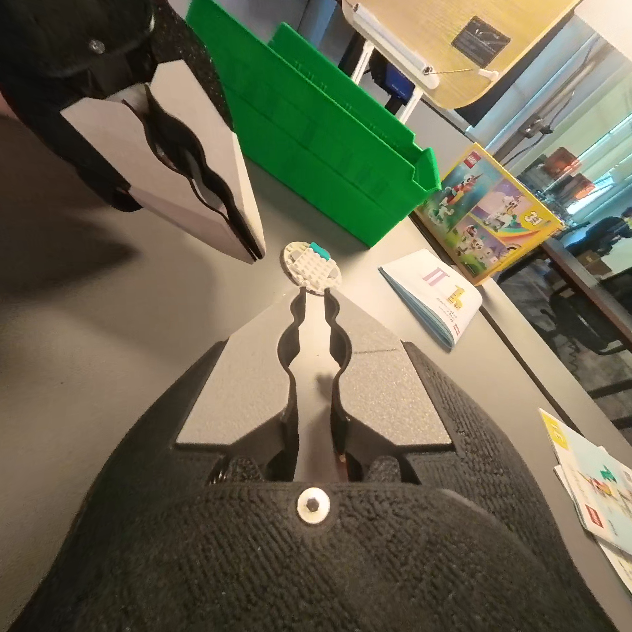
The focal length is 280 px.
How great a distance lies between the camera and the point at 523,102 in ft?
12.58

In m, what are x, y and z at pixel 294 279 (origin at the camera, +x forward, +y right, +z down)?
(0.244, -0.019, -0.032)

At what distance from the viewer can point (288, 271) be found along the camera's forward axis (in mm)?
245

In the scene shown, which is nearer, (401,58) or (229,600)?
(229,600)

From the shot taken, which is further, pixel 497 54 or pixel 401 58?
pixel 401 58

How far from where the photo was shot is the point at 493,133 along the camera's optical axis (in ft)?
13.53

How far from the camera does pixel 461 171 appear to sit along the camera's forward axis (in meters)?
0.48

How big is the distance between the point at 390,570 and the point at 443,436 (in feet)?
0.10

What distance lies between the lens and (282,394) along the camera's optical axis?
77 mm

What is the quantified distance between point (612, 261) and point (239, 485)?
21.437 ft

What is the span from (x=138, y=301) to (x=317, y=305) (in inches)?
5.25

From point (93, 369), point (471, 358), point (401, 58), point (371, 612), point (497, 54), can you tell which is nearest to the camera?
point (371, 612)

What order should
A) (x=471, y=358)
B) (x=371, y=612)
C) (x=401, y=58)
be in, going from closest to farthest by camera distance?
1. (x=371, y=612)
2. (x=471, y=358)
3. (x=401, y=58)

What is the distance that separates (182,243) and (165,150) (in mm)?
62

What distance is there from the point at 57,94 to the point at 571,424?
57.9 centimetres

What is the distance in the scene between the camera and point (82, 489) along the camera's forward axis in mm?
108

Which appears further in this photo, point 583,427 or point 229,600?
point 583,427

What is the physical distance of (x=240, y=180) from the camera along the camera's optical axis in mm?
142

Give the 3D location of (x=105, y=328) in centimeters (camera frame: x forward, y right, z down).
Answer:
(14.4, -11.0, 0.6)

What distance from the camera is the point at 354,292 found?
0.28 m

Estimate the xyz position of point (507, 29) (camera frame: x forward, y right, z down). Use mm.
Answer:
(369, 257, -387)

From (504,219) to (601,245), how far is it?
19.481ft

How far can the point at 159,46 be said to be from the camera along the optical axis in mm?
132
